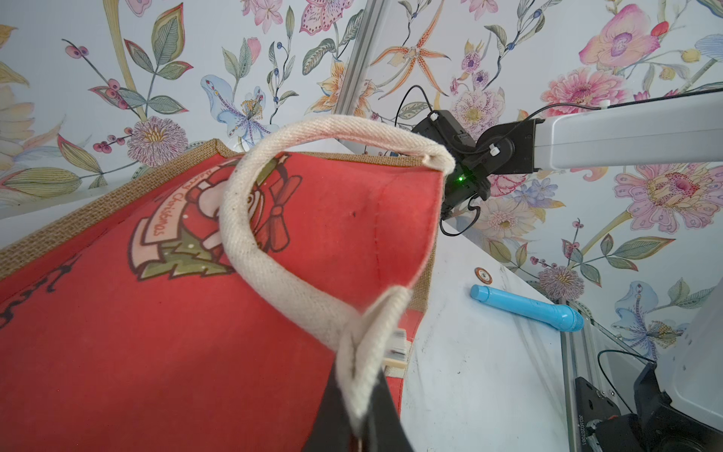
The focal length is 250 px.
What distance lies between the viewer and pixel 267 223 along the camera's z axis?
140 millimetres

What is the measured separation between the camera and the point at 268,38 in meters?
0.480

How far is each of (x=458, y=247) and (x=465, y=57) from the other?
0.396m

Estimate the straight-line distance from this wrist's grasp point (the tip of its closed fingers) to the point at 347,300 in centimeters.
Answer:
2.5

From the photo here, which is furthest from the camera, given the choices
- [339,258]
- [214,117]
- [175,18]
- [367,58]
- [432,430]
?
[367,58]

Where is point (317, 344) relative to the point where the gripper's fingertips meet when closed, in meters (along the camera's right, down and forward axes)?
(-0.017, -0.001, 0.012)

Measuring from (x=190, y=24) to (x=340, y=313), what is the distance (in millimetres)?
478

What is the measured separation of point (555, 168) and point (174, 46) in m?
0.535

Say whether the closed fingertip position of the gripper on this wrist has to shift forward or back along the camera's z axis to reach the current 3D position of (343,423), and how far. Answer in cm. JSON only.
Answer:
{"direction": "back", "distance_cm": 3.2}

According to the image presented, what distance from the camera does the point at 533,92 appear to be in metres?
0.514

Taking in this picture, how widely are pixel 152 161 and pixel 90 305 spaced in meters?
0.411

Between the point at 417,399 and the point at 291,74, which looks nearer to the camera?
the point at 417,399

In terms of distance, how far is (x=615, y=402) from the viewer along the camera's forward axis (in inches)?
17.46

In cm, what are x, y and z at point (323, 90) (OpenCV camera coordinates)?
(-9.2, -31.9, 66.5)

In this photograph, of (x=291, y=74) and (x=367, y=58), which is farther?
(x=367, y=58)

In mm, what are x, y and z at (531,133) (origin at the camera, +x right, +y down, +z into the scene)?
(191, -90, 279)

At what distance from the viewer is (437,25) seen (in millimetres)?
564

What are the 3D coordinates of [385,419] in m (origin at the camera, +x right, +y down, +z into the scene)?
(0.007, 0.047, 0.064)

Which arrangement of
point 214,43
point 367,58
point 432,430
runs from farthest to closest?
1. point 367,58
2. point 214,43
3. point 432,430

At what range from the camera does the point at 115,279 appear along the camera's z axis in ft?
0.398

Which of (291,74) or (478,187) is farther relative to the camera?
(291,74)

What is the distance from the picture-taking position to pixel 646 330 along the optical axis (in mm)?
550

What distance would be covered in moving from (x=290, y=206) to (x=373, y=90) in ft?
2.116

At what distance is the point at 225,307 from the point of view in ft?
0.382

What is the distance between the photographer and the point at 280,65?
53.2 centimetres

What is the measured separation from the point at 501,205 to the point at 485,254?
0.119 metres

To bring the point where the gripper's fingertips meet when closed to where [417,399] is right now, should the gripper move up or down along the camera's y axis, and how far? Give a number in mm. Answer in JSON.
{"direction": "down", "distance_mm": 163}
